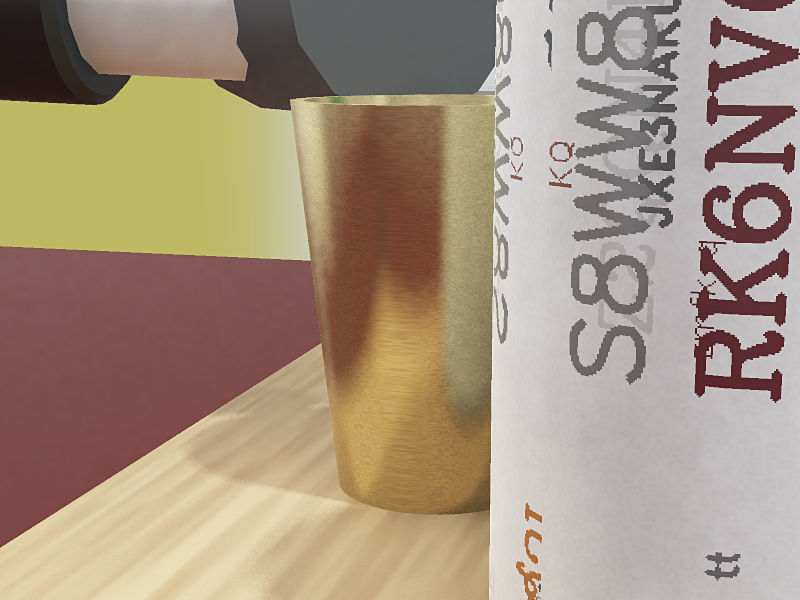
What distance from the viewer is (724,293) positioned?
0.167m

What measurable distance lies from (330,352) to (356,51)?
7.9cm

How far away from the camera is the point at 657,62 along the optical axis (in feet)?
0.545

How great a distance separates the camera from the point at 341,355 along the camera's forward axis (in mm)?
286

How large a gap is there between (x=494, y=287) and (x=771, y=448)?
0.177 feet

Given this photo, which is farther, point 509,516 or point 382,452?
point 382,452

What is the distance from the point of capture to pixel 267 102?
1.221ft

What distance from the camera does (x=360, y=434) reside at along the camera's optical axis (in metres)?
0.288

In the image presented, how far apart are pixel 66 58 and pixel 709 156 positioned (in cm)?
23.0

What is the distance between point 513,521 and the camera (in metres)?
0.199

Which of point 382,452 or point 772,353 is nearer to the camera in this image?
point 772,353

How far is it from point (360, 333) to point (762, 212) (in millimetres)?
129

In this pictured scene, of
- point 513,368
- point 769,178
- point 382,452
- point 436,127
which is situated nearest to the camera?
point 769,178

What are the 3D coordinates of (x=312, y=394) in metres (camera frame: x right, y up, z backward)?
(-0.027, -0.029, -0.386)

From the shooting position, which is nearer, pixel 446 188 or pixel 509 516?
pixel 509 516

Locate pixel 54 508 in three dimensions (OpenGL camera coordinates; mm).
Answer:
(-662, -400, -2425)

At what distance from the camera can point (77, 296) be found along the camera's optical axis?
4.528 meters

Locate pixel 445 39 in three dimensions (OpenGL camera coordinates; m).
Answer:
(0.012, 0.068, -0.330)

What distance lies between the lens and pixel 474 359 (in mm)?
276

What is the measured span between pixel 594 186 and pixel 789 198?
0.026 metres

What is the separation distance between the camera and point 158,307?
14.205ft

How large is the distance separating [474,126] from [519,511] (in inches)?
3.67

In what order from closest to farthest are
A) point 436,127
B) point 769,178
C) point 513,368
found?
point 769,178 < point 513,368 < point 436,127
